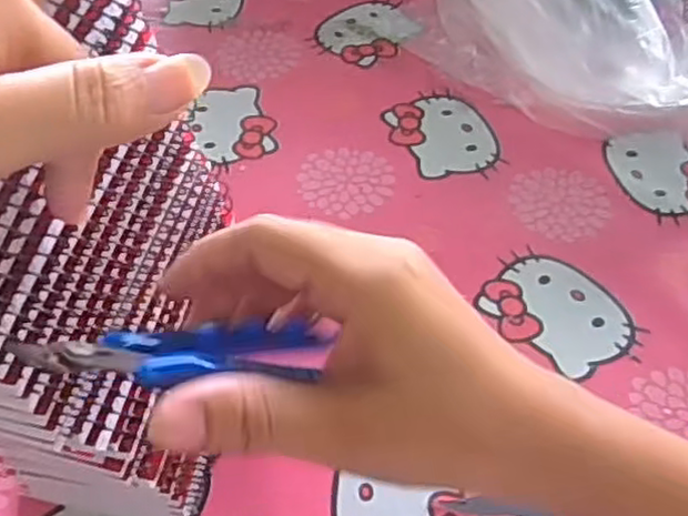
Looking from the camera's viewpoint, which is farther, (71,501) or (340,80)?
(340,80)

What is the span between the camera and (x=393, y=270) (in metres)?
0.220

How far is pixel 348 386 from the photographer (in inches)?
8.57

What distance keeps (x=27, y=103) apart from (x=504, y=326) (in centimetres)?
35.0

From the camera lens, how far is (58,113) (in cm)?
15.6

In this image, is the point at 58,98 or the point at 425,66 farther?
the point at 425,66

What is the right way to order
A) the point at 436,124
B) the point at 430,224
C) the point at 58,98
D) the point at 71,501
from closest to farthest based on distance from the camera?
1. the point at 58,98
2. the point at 71,501
3. the point at 430,224
4. the point at 436,124

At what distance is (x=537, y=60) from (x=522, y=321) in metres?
0.200

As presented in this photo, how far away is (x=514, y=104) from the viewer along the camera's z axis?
0.554 m

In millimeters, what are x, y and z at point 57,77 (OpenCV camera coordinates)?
(-62, -40, 157)

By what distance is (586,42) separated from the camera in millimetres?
525

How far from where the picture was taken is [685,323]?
451mm

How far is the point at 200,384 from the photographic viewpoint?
0.214 meters

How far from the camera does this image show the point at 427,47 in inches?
23.37

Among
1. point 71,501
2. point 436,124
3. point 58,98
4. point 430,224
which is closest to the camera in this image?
point 58,98

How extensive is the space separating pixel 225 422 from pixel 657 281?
34.8cm

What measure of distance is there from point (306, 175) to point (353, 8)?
192 mm

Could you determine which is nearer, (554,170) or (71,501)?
(71,501)

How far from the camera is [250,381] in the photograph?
215 mm

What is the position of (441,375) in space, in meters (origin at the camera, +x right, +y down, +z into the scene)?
(0.028, 0.032, 0.217)

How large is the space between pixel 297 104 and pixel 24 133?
1.373ft

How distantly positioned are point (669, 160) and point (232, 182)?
311 mm

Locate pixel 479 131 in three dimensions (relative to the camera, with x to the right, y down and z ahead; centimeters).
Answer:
(10.1, -9.6, 54.3)
